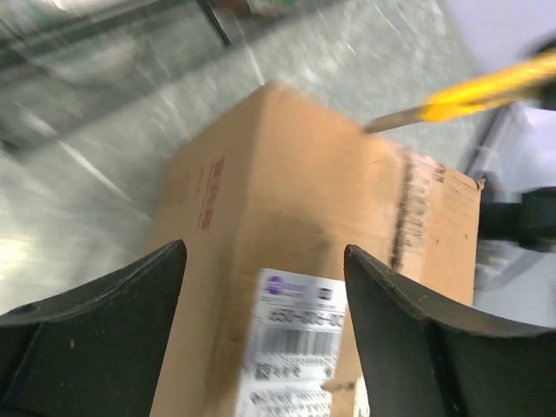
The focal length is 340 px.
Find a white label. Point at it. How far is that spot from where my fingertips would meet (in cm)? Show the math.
Where the fingertips would meet: at (263, 251), depth ≈ 14.9 cm
White label: at (300, 308), depth ≈ 15.6 cm
Forward = object depth − fingertip depth = 15.6 − 14.9 = 0.7 cm
Right of the fingertips ≈ 1.7 cm
Down from the fingertips ≈ 2.7 cm
Total distance = √(forward² + right² + down²) = √(0.7² + 1.7² + 2.7²) = 3.3 cm
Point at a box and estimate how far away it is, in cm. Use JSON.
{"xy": [282, 184], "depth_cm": 15.5}
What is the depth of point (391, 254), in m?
0.19
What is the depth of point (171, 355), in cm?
17.4
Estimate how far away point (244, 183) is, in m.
0.15
